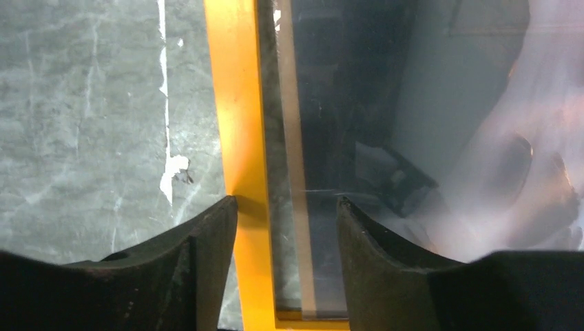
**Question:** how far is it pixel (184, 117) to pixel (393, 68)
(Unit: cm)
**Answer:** 10.8

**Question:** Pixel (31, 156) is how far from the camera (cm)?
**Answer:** 16.8

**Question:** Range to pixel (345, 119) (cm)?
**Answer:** 15.2

